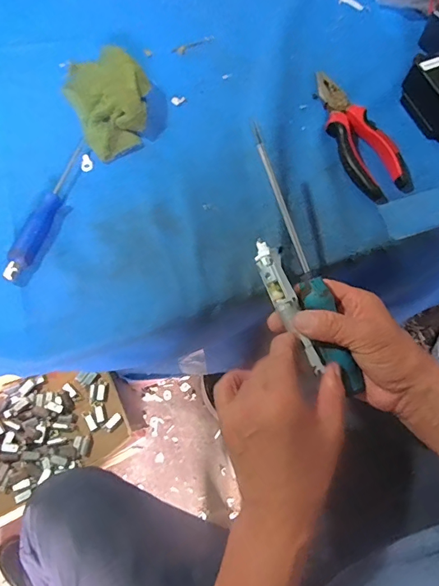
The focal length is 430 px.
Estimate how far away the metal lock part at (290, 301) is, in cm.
36.0
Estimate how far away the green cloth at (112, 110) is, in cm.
45.2
